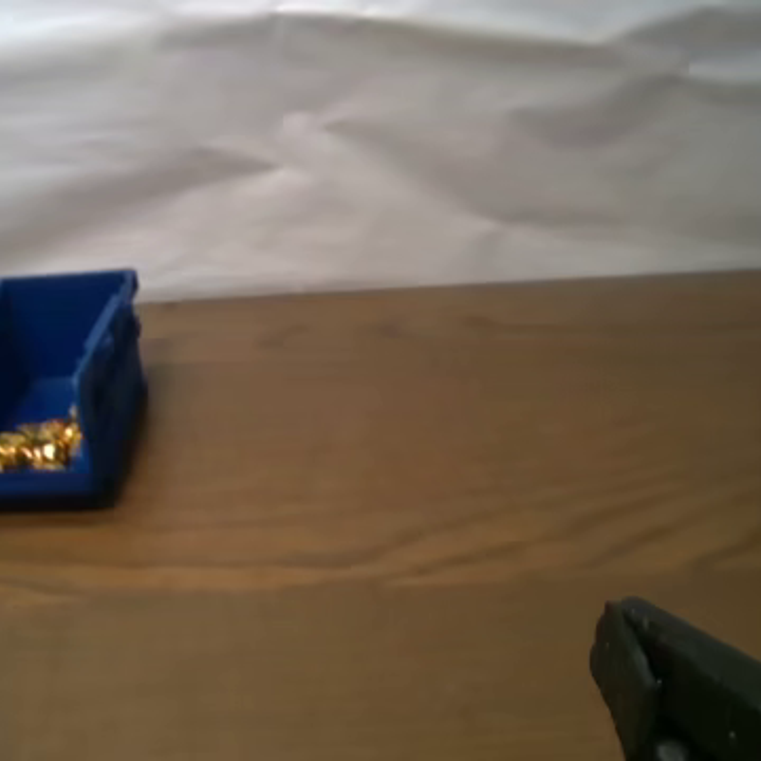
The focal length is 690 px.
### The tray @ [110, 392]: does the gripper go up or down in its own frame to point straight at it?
Down.

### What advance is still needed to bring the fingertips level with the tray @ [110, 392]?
~27.5 cm.

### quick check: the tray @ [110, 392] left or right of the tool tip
Left.

